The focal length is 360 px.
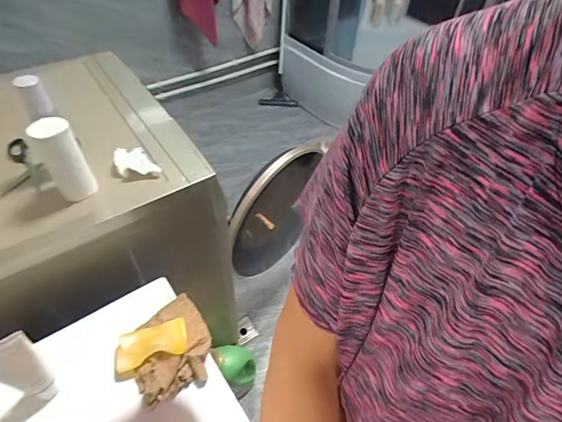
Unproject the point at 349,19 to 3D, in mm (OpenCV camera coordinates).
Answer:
(374, -1041, 1931)

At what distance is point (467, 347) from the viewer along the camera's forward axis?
21.2 centimetres

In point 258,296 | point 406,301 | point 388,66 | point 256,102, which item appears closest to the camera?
point 388,66

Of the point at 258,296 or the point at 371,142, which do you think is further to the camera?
the point at 258,296

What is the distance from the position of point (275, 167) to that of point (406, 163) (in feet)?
2.273

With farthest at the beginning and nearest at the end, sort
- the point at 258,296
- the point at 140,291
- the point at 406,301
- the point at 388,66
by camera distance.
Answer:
the point at 258,296 → the point at 140,291 → the point at 406,301 → the point at 388,66

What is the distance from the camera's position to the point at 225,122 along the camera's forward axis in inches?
67.46

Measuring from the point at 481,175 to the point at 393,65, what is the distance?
81 millimetres

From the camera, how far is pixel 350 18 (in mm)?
1937

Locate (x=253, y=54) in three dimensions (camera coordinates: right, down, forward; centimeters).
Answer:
(-12.7, -71.4, 162.9)

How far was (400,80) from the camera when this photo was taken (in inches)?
8.01

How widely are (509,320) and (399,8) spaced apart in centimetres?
253.6

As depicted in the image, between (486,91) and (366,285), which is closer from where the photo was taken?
(486,91)

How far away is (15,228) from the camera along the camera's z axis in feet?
1.788

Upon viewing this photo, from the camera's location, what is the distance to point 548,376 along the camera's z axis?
0.596 feet

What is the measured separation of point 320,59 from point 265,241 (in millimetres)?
678

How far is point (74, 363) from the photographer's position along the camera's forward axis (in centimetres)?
58.4

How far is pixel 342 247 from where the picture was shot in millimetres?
256

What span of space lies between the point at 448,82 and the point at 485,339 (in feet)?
0.478

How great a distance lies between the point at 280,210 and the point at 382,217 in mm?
987

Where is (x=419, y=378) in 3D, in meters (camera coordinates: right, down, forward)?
(0.093, 0.113, 0.240)

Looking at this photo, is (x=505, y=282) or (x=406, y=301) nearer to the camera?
(x=505, y=282)

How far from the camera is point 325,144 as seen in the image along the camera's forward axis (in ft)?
6.068
